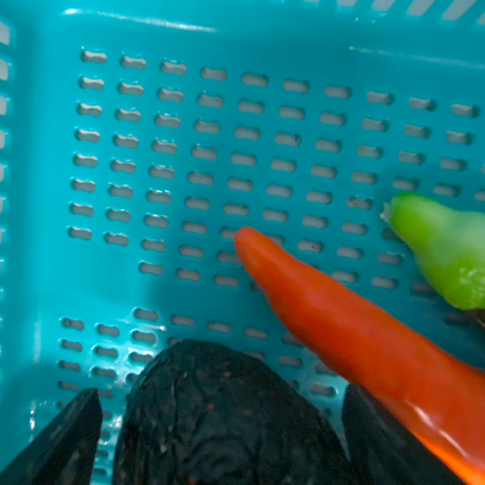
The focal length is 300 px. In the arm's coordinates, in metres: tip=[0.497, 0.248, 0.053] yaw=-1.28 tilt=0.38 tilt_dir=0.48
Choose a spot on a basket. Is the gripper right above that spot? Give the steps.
Basket: pixel (199, 159)
Going straight down, the gripper lands at: (214, 403)
Gap right in the picture ≈ -0.007 m
Gap up in the picture ≈ 0.073 m
Picture right, in the arm's axes = (cos(yaw), sin(yaw)) = (cos(-1.28), sin(-1.28)) = (0.287, -0.958)
Picture up, in the arm's axes = (-sin(yaw), cos(yaw)) = (0.958, 0.287)
Move = gap right × picture right + gap up × picture up = -0.007 × (0.287, -0.958) + 0.073 × (0.958, 0.287) = (0.068, 0.028) m
Target = tip + move = (0.497, 0.248) + (0.068, 0.028) = (0.565, 0.276) m
Length of the move = √(0.068² + 0.028²) = 0.074 m
Lined up (within 0.02 m)? 0.074 ≥ 0.02, so no
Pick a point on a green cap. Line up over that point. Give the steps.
Green cap: pixel (462, 252)
Going straight down, the gripper lands at: (214, 403)
Gap right in the picture ≈ 0.078 m
Gap up in the picture ≈ 0.044 m
Picture right, in the arm's axes = (cos(yaw), sin(yaw)) = (cos(-1.28), sin(-1.28)) = (0.287, -0.958)
Picture up, in the arm's axes = (-sin(yaw), cos(yaw)) = (0.958, 0.287)
Move = gap right × picture right + gap up × picture up = 0.078 × (0.287, -0.958) + 0.044 × (0.958, 0.287) = (0.065, -0.062) m
Target = tip + move = (0.497, 0.248) + (0.065, -0.062) = (0.562, 0.186) m
Length of the move = √(0.065² + (-0.062)²) = 0.090 m
Lined up before the move (within 0.02 m)? 0.090 ≥ 0.02, so no
